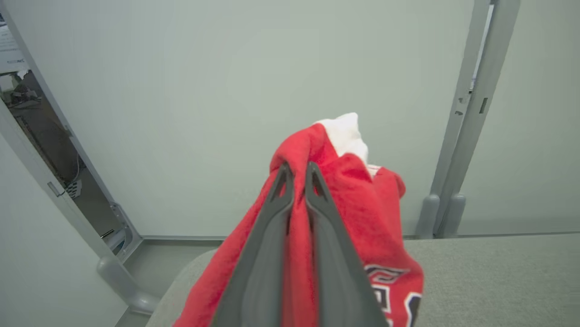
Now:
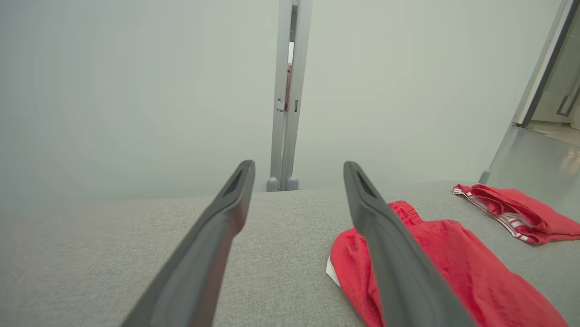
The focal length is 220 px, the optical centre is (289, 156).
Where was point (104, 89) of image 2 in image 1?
[259, 101]
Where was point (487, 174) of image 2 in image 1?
out of view
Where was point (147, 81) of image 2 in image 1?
[302, 88]
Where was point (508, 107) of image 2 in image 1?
out of view
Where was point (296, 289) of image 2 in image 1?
out of view
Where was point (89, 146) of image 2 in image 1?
[242, 157]
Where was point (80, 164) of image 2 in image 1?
[233, 173]
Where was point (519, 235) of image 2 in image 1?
out of view
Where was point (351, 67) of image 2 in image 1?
out of view
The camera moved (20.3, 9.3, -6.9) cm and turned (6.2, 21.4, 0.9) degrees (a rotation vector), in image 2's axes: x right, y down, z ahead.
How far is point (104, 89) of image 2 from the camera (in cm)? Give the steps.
Same point in image 1: (259, 101)
Lens distortion: too large to triangulate
Depth by eye ≈ 52.8 cm
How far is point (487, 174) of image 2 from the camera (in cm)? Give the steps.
Same point in image 1: out of view, so can't triangulate
Depth by eye ≈ 97.1 cm
